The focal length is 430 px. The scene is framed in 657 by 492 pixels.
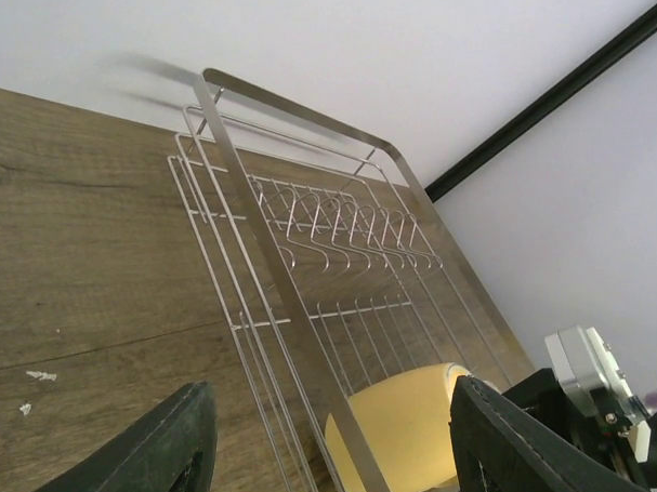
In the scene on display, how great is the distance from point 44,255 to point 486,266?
77.0 cm

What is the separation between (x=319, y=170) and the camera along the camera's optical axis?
2.045 ft

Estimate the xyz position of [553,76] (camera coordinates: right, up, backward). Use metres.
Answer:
(0.390, 0.294, -0.728)

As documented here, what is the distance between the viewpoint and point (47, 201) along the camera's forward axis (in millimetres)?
301

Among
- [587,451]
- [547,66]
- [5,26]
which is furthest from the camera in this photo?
[547,66]

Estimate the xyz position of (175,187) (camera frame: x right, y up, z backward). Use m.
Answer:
(-0.143, 0.055, -0.399)

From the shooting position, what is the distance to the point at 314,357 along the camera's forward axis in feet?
0.777

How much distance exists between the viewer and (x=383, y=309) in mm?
526

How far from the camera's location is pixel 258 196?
482 mm

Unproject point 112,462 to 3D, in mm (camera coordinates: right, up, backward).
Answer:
(-32, -32, -61)

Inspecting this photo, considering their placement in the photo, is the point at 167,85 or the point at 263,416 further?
the point at 167,85

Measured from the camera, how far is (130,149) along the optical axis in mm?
387

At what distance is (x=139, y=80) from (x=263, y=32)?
120 mm

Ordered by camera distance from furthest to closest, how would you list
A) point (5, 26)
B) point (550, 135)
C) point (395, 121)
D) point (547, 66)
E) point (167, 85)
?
point (550, 135), point (547, 66), point (395, 121), point (167, 85), point (5, 26)

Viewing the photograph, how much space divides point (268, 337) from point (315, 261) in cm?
13.8

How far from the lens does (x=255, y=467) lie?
0.292 m

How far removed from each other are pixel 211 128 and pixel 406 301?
36.9 centimetres

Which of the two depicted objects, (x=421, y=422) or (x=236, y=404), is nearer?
(x=421, y=422)

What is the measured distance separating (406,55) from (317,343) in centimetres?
40.3

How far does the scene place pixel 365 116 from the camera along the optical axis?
1.906 feet

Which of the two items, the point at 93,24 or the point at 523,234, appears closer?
the point at 93,24

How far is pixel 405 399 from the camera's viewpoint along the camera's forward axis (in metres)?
0.284

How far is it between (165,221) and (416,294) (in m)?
0.371
